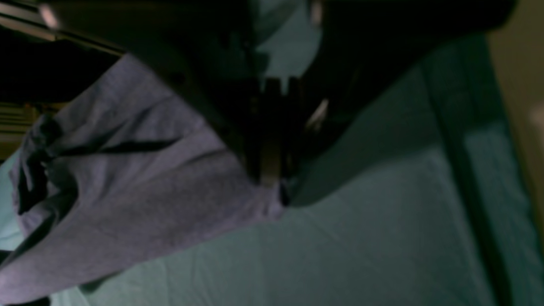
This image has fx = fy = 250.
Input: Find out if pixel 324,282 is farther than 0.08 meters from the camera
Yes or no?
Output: yes
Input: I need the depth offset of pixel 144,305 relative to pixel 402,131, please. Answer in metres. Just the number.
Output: 0.154
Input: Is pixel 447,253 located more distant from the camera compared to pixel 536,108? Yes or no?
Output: yes
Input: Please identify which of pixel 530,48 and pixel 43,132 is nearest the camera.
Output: pixel 530,48
